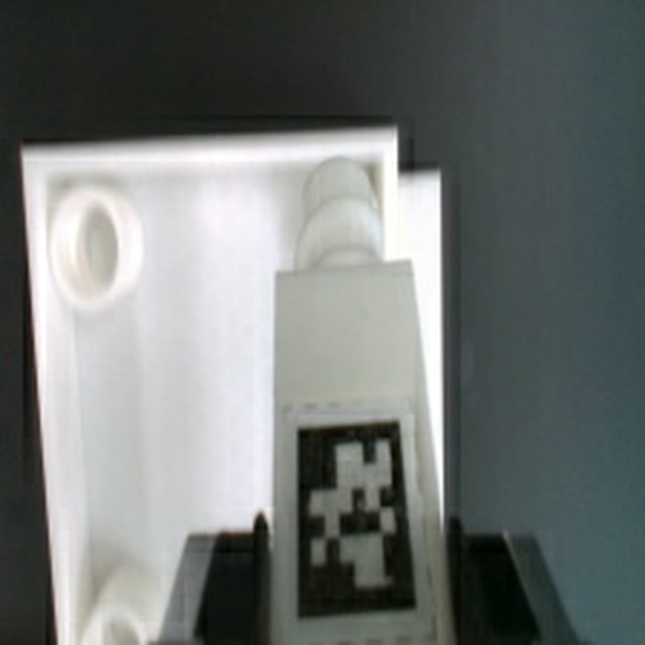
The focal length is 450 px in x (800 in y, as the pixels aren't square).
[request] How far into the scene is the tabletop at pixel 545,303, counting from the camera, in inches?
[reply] around 10.0 inches
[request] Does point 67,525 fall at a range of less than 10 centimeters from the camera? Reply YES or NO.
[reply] NO
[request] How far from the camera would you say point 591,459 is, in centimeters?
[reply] around 26.2 centimeters
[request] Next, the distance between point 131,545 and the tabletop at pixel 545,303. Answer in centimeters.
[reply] around 23.5 centimeters
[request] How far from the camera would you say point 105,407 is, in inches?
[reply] around 9.2 inches
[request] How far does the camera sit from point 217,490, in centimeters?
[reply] around 24.0 centimeters
